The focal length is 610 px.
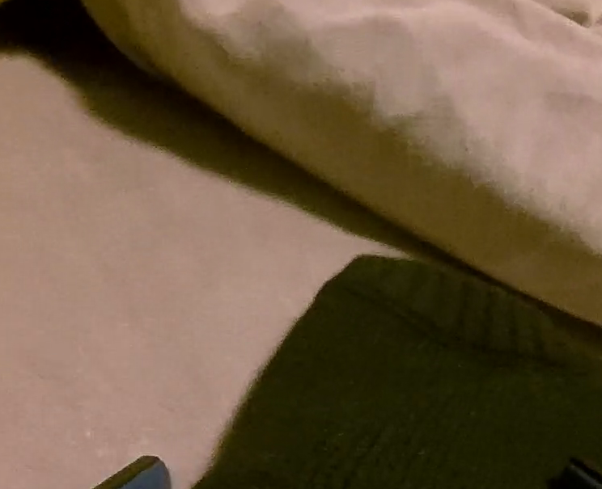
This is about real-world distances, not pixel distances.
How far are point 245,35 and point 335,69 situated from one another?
0.04m

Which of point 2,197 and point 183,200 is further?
point 183,200

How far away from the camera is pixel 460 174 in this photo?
23.4 centimetres

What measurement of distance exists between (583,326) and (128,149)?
0.22 meters

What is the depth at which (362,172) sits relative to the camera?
0.25 meters

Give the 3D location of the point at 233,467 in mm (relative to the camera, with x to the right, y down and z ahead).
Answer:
(-17, 52, 134)

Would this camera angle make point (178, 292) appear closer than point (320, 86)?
Yes

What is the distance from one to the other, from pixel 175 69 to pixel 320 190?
0.09 meters

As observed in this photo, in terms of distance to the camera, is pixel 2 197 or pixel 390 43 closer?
pixel 2 197

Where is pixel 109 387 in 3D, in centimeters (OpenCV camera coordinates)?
(-5.2, 3.7, 15.4)

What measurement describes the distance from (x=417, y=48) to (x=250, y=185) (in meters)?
0.09

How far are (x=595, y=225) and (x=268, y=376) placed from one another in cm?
15.1

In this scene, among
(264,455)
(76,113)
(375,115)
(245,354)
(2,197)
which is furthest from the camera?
(76,113)

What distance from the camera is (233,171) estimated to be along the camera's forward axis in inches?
10.54

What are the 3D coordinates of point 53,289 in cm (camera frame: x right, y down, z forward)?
(-7.7, 1.2, 17.7)

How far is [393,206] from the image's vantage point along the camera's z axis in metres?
0.26

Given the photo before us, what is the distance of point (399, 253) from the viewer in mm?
254

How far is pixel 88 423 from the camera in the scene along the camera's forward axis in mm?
142

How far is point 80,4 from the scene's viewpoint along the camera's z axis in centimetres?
34.3

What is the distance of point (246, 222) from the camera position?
239 millimetres

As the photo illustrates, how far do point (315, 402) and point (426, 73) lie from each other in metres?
0.14

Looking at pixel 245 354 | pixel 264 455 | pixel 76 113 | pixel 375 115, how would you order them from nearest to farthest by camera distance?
pixel 264 455, pixel 245 354, pixel 375 115, pixel 76 113

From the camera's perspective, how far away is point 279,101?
0.25 metres
